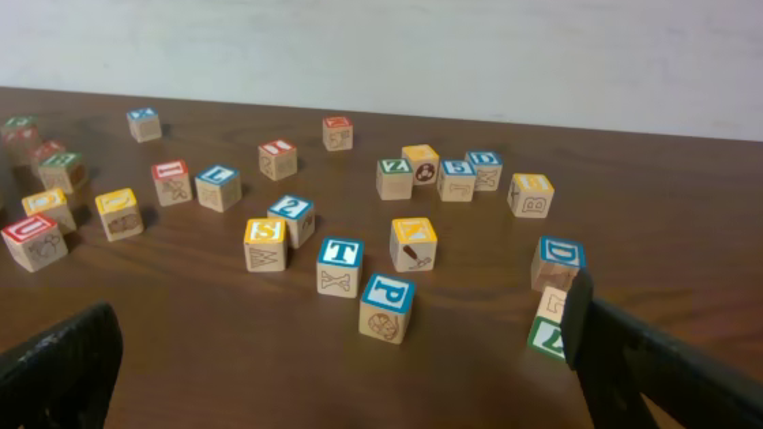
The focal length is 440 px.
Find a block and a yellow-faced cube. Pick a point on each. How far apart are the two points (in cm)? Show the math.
Block: pixel (390, 292), depth ≈ 28.4 cm
Yellow-faced cube: pixel (117, 203), depth ≈ 36.7 cm
Gap in the image plane ≈ 22.4 cm
Depth gap = 36.7 - 28.4 = 8.3 cm
Distance = sqrt(gap in the image plane^2 + depth gap^2) = sqrt(22.4^2 + 8.3^2) = 23.9 cm
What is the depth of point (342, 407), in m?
0.25
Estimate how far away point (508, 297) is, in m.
0.33
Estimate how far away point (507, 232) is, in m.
0.40
